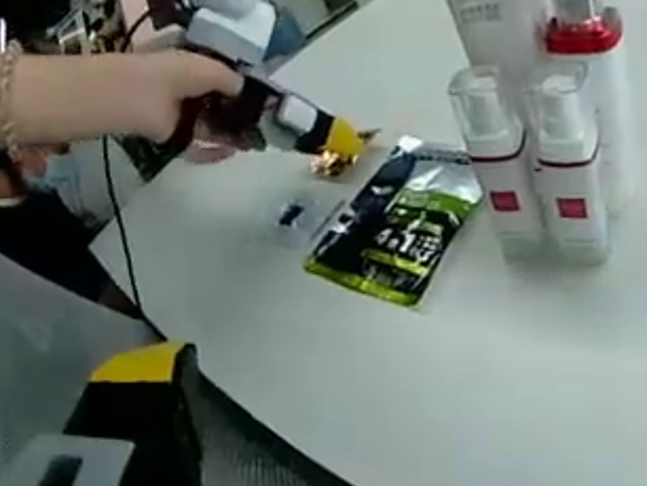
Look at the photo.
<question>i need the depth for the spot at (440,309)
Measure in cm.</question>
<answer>26.3 centimeters</answer>
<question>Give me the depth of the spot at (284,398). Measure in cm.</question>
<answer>27.7 centimeters</answer>
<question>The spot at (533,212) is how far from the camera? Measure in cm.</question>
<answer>22.1 centimeters</answer>
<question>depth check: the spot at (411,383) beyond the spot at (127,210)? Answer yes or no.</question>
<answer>No</answer>
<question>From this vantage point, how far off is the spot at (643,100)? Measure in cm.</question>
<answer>28.2 centimeters</answer>
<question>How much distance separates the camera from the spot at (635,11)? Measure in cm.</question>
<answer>37.6 centimeters</answer>
